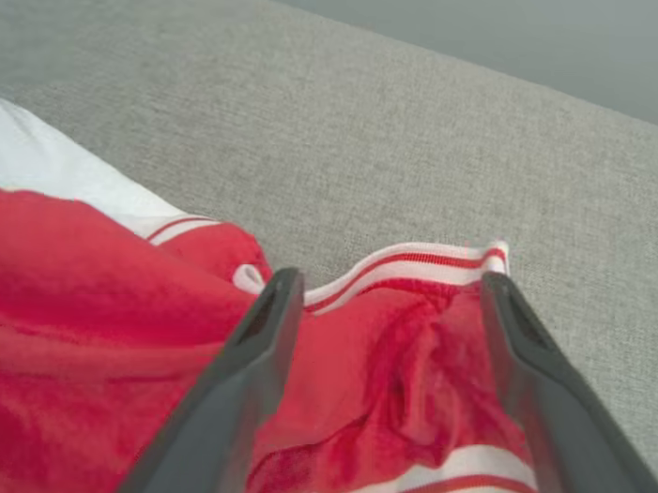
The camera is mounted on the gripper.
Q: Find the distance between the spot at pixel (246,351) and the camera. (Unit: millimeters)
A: The depth is 85mm.
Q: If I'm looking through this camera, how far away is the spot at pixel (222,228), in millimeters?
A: 168mm from the camera.
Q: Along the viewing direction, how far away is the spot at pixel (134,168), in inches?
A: I'd say 7.5in.
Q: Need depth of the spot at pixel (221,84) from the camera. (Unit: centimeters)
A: Around 21.6cm.
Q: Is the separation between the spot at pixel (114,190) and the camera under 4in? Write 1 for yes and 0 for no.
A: 0
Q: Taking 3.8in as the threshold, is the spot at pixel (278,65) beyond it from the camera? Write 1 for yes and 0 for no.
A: 1
